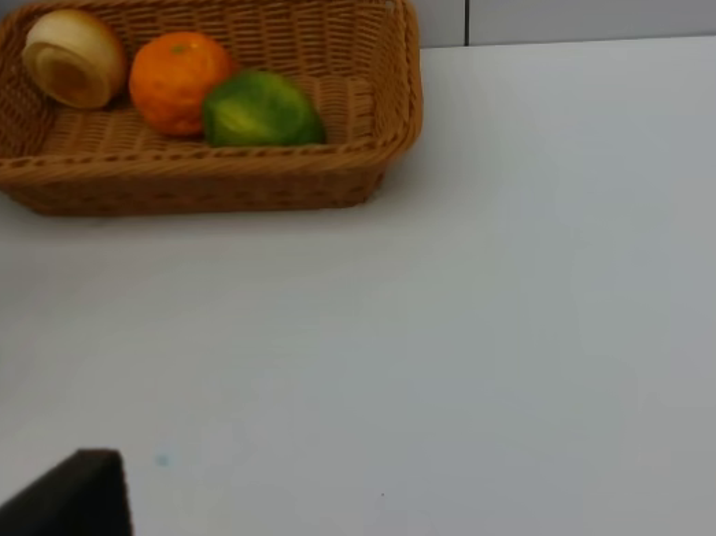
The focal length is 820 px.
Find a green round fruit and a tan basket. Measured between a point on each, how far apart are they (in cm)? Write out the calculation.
Green round fruit: at (259, 107), depth ≈ 50.6 cm
Tan basket: at (67, 162), depth ≈ 48.7 cm
Gap across the image ≈ 11.4 cm
Depth gap = 50.6 - 48.7 = 1.9 cm
Distance = √(gap across the image² + depth gap²) = √(11.4² + 1.9²) = 11.6 cm
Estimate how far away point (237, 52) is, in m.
0.621
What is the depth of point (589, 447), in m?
0.419
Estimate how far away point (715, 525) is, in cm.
39.0
